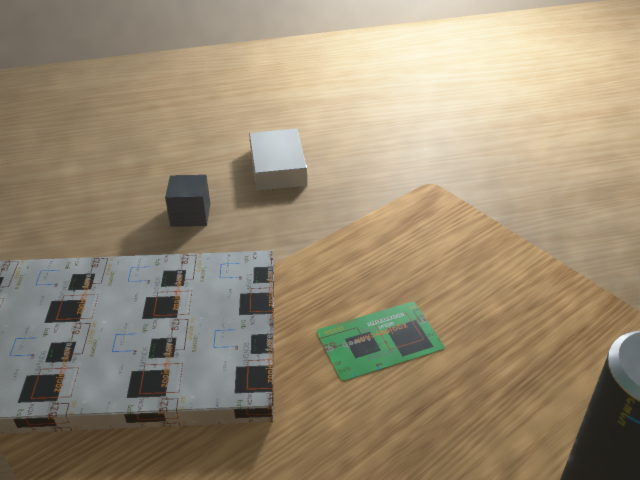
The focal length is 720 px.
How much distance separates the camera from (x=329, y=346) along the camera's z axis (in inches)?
21.64

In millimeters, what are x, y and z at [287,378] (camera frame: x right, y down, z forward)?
(-24, 102, 528)

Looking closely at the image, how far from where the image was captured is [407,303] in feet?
1.915

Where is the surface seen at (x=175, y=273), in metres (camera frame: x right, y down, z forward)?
(-0.119, 0.027, 0.589)

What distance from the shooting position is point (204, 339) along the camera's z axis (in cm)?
53.5

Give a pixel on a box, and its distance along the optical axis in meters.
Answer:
(277, 159), 0.706 meters

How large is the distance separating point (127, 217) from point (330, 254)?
19.8 centimetres

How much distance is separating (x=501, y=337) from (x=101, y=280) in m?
0.322

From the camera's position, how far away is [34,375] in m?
0.510

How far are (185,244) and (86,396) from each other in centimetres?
18.5

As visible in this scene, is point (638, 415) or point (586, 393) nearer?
point (638, 415)

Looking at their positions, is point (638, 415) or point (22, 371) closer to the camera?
point (638, 415)

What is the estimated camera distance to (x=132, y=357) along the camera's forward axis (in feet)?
1.713

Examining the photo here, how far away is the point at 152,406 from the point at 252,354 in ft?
0.260

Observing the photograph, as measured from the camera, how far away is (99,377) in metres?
0.508

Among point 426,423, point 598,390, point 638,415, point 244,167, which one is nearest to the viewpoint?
point 638,415

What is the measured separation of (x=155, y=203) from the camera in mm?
690

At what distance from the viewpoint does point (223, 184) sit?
71.3 cm
